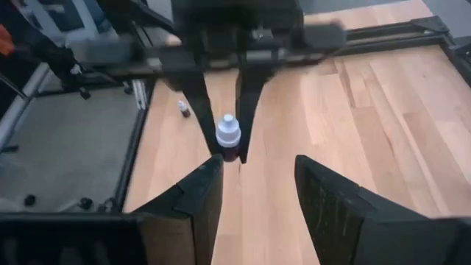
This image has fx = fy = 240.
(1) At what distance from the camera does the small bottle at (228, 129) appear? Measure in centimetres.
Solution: 16.2
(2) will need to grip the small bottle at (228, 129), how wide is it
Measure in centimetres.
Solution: 1.7
